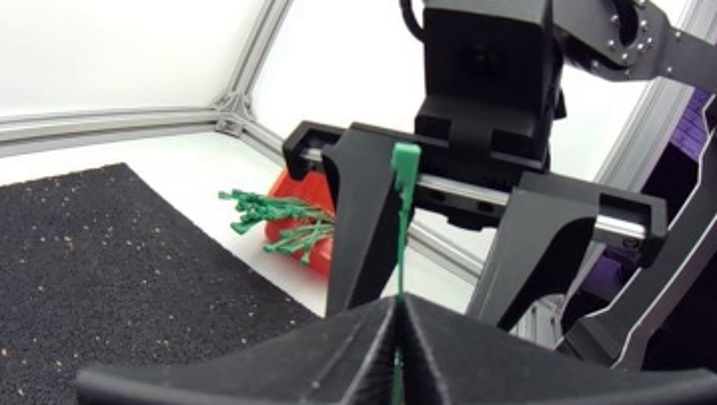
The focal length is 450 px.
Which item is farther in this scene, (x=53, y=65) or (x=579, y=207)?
(x=53, y=65)

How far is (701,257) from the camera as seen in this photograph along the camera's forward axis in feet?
1.096

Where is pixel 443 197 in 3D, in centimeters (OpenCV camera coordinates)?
(3.4, -0.2, 17.8)

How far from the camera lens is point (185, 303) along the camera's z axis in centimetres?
41.5

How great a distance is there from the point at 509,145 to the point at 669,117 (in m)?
0.654

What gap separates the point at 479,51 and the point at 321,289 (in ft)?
1.522

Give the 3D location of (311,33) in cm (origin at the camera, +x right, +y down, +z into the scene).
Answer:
(-9.8, -33.5, 85.9)

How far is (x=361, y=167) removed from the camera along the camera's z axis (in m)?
0.171

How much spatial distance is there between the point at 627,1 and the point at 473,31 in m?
0.118

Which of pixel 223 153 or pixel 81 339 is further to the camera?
pixel 223 153

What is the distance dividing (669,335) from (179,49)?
1484 mm

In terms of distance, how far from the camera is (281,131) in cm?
92.2

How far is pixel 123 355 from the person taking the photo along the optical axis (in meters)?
0.321

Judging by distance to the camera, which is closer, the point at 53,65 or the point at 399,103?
the point at 53,65

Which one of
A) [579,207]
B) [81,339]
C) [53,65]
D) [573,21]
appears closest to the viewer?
[579,207]

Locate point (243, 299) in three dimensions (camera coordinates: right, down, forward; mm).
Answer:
(-123, 103, 465)

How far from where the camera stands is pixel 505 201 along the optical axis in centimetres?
16.6

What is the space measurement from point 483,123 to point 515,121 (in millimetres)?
12

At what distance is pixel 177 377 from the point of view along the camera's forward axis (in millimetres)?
44

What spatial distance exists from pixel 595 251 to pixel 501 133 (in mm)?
652

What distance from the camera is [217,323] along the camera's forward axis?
0.415m

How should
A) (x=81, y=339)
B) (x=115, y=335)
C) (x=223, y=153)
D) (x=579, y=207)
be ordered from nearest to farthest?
(x=579, y=207)
(x=81, y=339)
(x=115, y=335)
(x=223, y=153)

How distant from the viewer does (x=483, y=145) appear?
0.527ft
